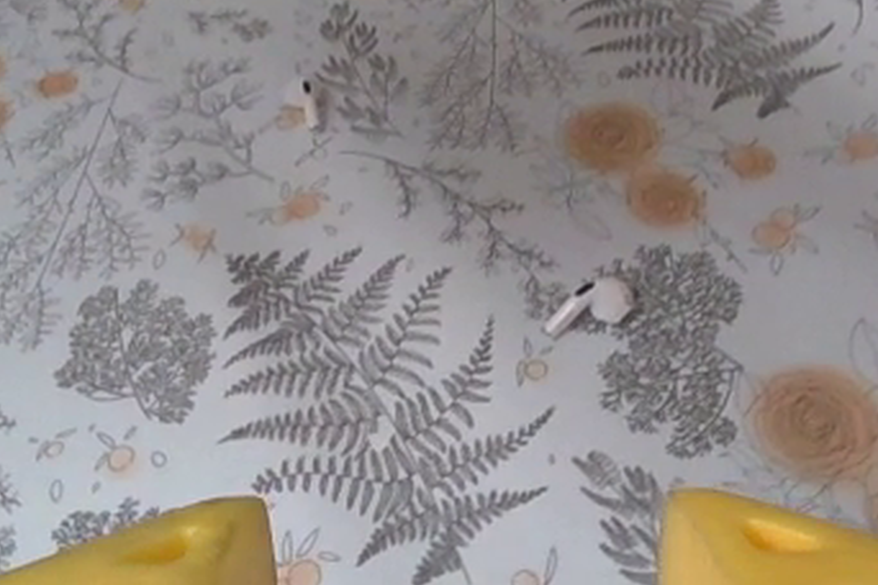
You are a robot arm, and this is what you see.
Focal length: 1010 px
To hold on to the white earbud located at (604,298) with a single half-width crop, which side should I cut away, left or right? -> left
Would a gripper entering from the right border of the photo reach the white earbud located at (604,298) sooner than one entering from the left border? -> yes
